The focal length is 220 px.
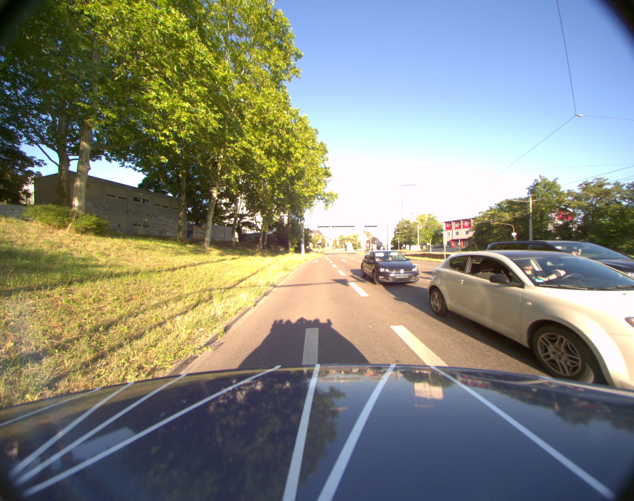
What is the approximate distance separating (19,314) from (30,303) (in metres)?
0.66

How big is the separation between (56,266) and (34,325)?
3.97 metres

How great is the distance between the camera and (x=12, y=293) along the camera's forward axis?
468cm

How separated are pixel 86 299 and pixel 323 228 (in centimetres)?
3786

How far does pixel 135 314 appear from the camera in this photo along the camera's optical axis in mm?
5257

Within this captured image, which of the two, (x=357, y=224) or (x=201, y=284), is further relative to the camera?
(x=357, y=224)

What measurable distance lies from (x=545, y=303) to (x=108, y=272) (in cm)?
1096

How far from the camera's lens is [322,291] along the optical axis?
8901mm

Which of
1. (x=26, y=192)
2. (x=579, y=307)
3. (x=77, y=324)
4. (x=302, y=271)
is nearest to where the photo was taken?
(x=579, y=307)

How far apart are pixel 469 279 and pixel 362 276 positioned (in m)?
7.94

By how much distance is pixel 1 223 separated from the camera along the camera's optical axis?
28.0 feet

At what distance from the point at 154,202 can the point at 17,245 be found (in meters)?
24.0

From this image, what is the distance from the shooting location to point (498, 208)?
175 feet

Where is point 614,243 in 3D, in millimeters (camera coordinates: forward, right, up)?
(30079, 39993, 1349)

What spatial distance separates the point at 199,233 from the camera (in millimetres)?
32903

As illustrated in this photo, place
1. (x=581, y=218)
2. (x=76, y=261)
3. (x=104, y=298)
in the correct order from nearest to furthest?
(x=104, y=298), (x=76, y=261), (x=581, y=218)

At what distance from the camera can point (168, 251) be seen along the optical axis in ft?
46.0

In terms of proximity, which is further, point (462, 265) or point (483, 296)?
point (462, 265)

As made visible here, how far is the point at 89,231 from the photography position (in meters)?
11.0

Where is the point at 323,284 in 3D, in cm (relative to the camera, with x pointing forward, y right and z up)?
(1075, 25, -151)

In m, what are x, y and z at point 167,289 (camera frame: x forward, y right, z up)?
(7.28, -4.92, -1.18)

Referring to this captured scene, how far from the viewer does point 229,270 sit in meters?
13.4

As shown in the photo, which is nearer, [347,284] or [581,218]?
[347,284]
